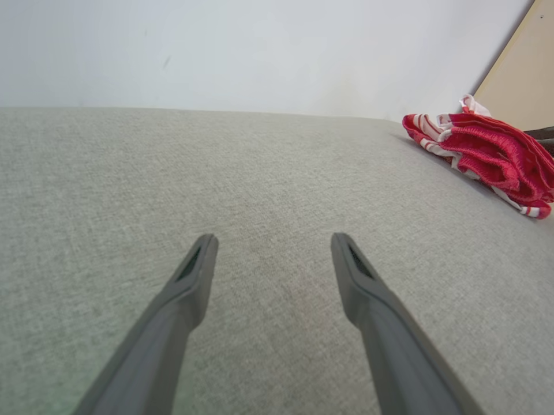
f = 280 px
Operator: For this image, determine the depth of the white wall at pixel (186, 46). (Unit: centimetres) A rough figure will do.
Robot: That's 41 centimetres.
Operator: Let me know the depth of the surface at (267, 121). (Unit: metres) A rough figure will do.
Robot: It's about 0.28 metres away.
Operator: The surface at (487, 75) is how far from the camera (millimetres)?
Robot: Close to 1119 millimetres.
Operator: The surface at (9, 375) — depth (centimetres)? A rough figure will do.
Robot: Depth: 7 centimetres.
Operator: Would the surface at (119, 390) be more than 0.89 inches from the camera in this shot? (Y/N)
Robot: Y
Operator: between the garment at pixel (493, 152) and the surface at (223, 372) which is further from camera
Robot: The garment at pixel (493, 152), it's more distant.
